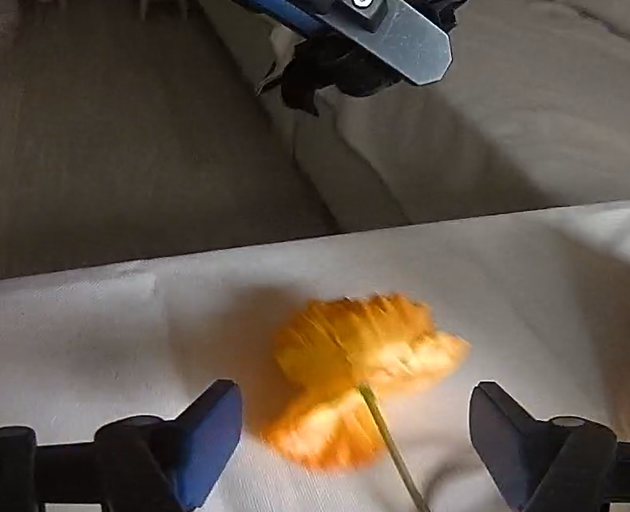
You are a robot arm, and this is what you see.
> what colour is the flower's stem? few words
Yellowish green
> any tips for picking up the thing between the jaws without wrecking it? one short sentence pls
Grip it lightly by the stem so the petals don't get crushed.
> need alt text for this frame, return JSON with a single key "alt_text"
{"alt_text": "Gripper jaws open on either side of an orange flower on a pale cloth-like surface, with another mechanical arm part at the top."}
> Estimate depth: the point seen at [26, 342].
20.3 centimetres
